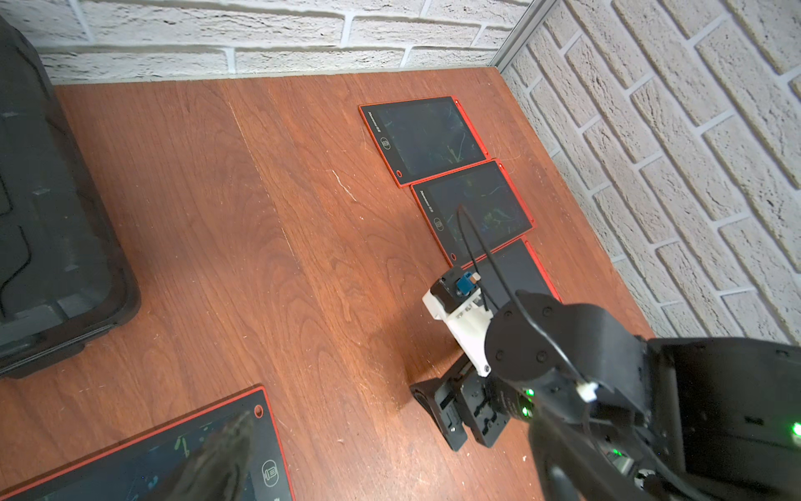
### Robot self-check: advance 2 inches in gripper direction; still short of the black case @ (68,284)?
Yep

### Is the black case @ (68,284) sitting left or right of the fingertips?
Left, judging by the image.

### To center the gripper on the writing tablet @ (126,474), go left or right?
My answer: left.

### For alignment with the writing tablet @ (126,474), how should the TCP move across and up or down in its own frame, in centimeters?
It's 22 centimeters to the left and 16 centimeters down.

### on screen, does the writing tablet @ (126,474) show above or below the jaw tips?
In the 2D image, the writing tablet @ (126,474) is below the jaw tips.

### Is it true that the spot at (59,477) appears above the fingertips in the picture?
Nope.

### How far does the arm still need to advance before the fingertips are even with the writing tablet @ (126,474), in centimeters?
About 7 centimeters.

